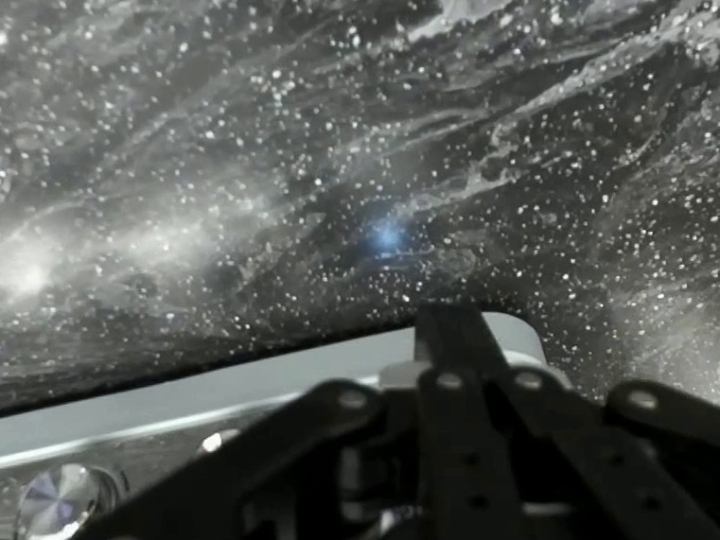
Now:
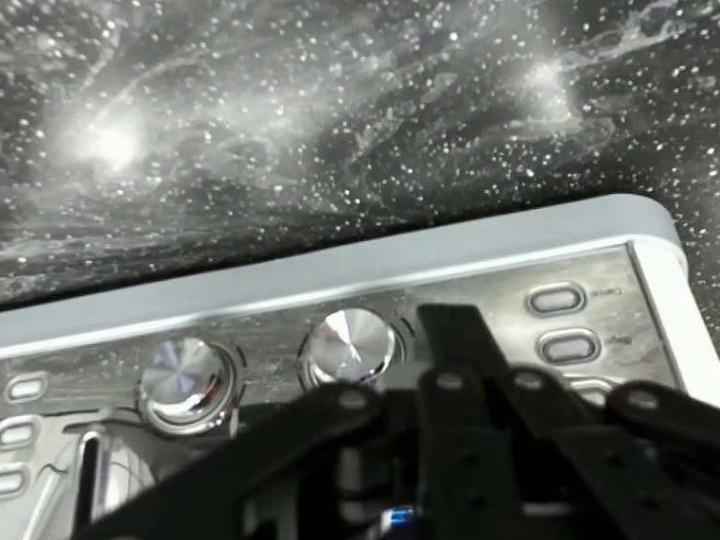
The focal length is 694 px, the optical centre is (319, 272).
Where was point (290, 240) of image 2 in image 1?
[186, 364]
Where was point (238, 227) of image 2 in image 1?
[135, 353]
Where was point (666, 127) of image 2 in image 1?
[522, 256]
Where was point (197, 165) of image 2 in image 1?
[90, 296]
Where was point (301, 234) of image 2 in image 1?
[196, 358]
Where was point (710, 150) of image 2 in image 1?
[565, 276]
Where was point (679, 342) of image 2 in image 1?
hidden
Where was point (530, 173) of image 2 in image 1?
[406, 298]
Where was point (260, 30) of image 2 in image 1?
[142, 178]
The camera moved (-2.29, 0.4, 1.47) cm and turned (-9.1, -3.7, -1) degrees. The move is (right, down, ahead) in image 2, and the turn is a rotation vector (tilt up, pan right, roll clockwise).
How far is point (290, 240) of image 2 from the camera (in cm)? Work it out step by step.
Match in image 1: (186, 364)
Lens distortion: small
Corrected for the turn = (186, 364) rotated by (9.1, 3.7, 1) degrees = (232, 251)
Parallax in x = 232 - 290 = -58 px
Pixels from centre = 232 - 319 = -87 px
Depth = (focal length · move right - pixels from centre · move ahead) / parallax = (694 · (-2.29) - (-87) · 1.47) / (-58) = (-1589.26 - (-127.89)) / (-58) = -1461.37 / (-58) = 25.2 cm
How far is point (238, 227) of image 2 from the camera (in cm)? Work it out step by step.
Match in image 1: (135, 353)
Lens distortion: small
Corrected for the turn = (135, 353) rotated by (9.1, 3.7, 1) degrees = (183, 239)
Parallax in x = 183 - 238 = -55 px
Pixels from centre = 183 - 319 = -136 px
Depth = (focal length · move right - pixels from centre · move ahead) / parallax = (694 · (-2.29) - (-136) · 1.47) / (-55) = (-1589.26 - (-199.92)) / (-55) = -1389.34 / (-55) = 25.3 cm
